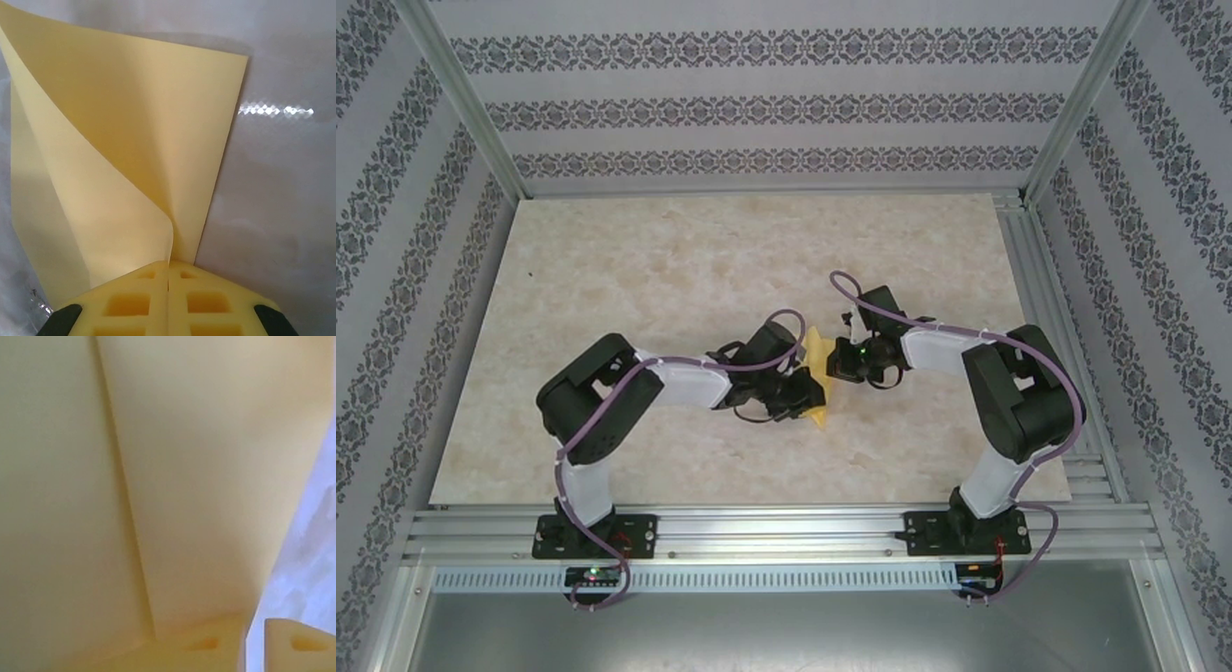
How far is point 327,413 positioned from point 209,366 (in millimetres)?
38

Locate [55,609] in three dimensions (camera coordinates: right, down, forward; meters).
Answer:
(-0.016, 0.015, 0.081)

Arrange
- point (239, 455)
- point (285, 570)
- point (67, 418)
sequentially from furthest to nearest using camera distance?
point (285, 570) > point (239, 455) > point (67, 418)

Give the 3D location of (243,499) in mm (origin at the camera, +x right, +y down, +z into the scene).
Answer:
(14, -1, 97)

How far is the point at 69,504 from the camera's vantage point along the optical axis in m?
0.073

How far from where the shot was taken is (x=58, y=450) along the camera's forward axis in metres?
0.068

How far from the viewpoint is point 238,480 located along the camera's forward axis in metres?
0.093

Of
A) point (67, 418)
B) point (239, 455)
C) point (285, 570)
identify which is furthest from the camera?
point (285, 570)

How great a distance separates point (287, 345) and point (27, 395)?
0.045 meters

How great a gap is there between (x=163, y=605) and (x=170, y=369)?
0.147 feet

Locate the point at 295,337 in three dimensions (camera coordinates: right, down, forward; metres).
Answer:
(0.022, -0.029, 0.085)

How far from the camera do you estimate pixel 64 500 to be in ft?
0.237

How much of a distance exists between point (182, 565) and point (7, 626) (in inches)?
1.22

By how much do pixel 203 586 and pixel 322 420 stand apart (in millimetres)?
41

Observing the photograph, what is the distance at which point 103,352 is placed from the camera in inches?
2.54

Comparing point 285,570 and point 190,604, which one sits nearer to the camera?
point 190,604

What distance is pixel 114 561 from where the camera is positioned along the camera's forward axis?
84 mm

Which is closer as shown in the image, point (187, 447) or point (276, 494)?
point (187, 447)

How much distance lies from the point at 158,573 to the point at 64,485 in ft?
0.092

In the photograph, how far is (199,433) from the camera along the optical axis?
81mm

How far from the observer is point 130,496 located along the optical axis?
0.079 meters

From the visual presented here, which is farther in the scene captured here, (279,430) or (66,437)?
(279,430)

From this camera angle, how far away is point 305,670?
70mm
